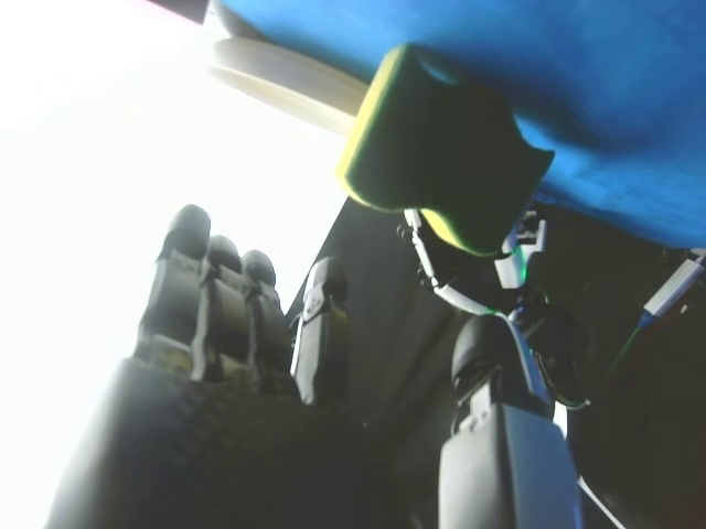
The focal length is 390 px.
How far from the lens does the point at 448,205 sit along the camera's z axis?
0.180m

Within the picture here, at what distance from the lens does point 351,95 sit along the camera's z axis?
0.720 ft

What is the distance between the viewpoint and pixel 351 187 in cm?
16.5

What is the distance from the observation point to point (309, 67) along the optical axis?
21.4 cm

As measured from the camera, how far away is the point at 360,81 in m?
0.225

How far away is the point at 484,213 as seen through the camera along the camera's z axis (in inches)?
7.41

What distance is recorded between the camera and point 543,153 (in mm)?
183
